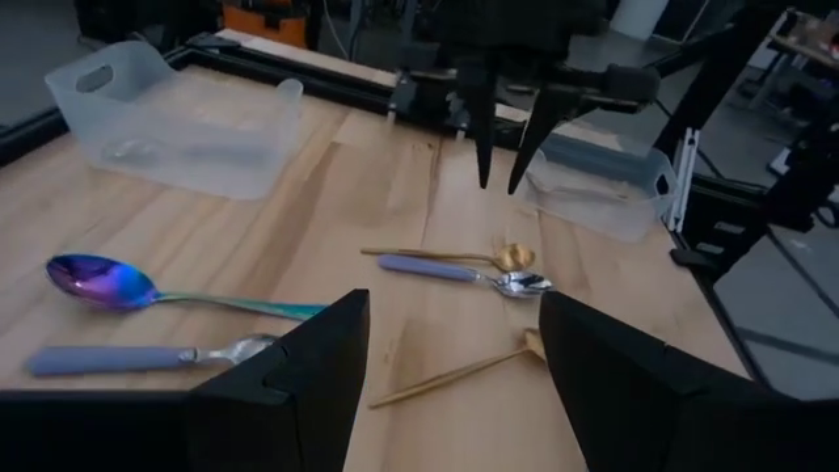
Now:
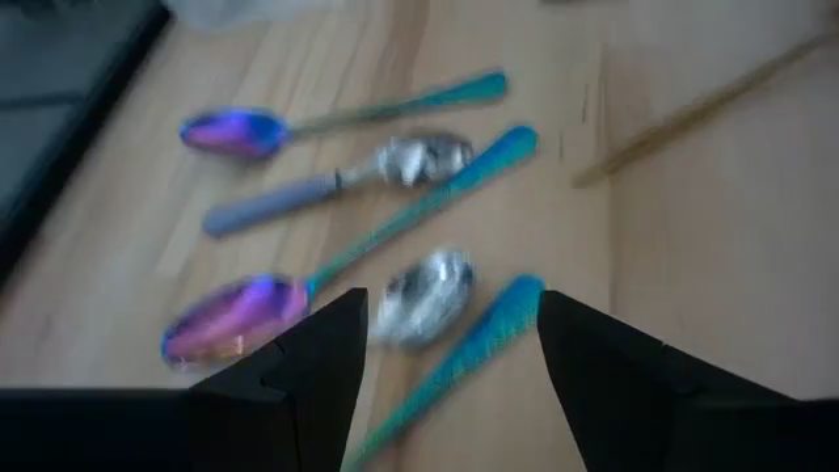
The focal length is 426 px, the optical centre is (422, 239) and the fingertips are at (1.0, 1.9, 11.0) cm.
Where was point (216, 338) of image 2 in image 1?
out of view
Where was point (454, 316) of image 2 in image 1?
out of view
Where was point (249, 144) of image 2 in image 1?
[117, 300]
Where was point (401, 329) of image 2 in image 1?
out of view
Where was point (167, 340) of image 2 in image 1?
out of view
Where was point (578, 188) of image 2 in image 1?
[373, 408]
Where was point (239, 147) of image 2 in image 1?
[106, 300]
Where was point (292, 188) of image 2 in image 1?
[142, 350]
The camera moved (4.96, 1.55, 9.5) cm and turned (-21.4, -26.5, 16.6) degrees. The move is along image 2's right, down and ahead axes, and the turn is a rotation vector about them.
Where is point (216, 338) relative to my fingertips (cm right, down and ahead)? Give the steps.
Match in image 1: out of view, so can't triangulate
Depth by eye: about 18.6 cm
Right of the camera = (x - centre x) * depth / focal length = (216 - 422) * 18.6 / 426 = -9.0 cm
Down from the camera = (y - centre y) * depth / focal length = (338 - 239) * 18.6 / 426 = 4.3 cm
From the fingertips = (right, down, depth) - fingertips = (-9.0, 4.3, 18.6) - (1.0, 1.9, 11.0) = (-10.0, 2.4, 7.6) cm
Between the fingers? no
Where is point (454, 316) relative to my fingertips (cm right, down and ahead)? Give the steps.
Match in image 1: out of view, so can't triangulate
Depth by eye: about 17.6 cm
Right of the camera = (x - centre x) * depth / focal length = (454 - 422) * 17.6 / 426 = 1.3 cm
Down from the camera = (y - centre y) * depth / focal length = (316 - 239) * 17.6 / 426 = 3.2 cm
From the fingertips = (right, down, depth) - fingertips = (1.3, 3.2, 17.6) - (1.0, 1.9, 11.0) = (0.3, 1.3, 6.6) cm
Between the fingers? no
